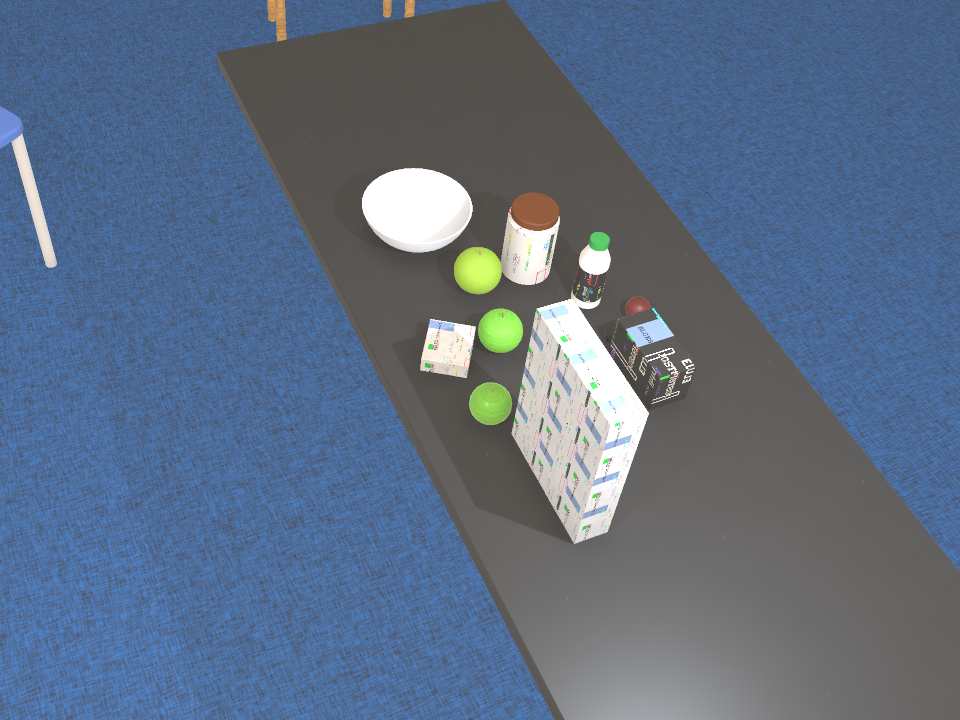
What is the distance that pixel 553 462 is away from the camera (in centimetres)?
152.8

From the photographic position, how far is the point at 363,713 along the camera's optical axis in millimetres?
2281

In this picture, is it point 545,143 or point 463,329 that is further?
point 545,143

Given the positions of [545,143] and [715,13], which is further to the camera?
[715,13]

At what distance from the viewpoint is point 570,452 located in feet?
4.807

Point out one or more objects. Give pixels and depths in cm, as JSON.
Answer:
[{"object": "ball", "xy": [636, 305], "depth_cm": 178.5}]

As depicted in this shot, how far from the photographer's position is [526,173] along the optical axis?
2.017 meters

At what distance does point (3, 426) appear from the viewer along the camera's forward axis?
8.639ft

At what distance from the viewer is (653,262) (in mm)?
1904

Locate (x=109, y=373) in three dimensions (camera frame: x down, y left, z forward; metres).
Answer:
(0.033, 0.898, 2.760)

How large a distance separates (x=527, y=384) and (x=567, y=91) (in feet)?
2.791

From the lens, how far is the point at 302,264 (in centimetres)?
305.3

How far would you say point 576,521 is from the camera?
1.510m

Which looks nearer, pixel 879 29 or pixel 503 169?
pixel 503 169

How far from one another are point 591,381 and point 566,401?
0.071 metres

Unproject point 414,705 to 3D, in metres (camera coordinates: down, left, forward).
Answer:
(0.698, 0.132, 2.301)

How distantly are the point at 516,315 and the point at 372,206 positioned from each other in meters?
0.333

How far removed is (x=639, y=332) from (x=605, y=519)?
1.031 ft
